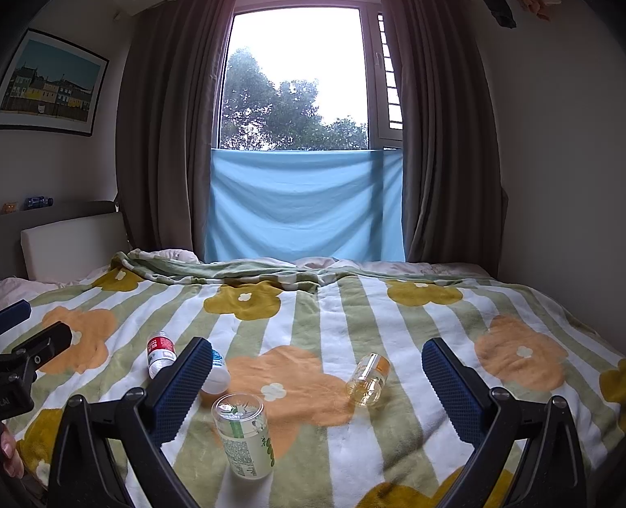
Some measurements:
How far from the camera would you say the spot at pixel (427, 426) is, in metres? 0.275 m
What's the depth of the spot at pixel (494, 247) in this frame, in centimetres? 107.9 cm
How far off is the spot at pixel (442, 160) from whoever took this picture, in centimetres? 105.0 cm
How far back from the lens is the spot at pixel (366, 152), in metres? 1.247 m
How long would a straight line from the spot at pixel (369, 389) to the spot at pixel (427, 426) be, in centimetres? 11.4 cm
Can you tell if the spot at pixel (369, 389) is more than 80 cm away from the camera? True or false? false
